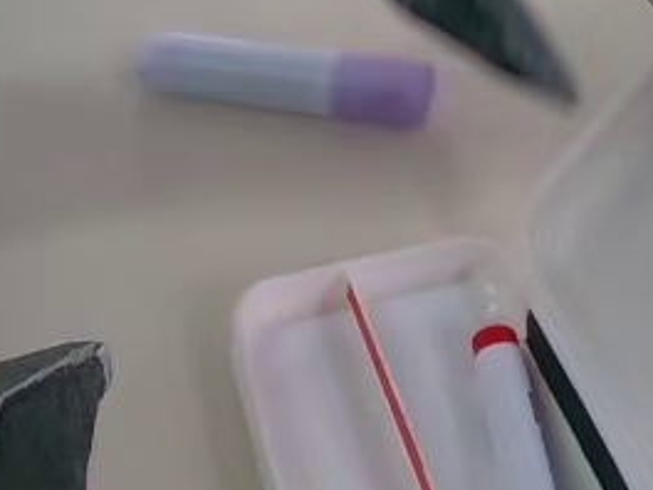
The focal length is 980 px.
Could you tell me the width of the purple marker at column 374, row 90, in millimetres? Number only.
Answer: 23
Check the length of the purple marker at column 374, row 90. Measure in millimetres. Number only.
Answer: 112
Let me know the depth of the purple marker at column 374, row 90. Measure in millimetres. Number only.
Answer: 349
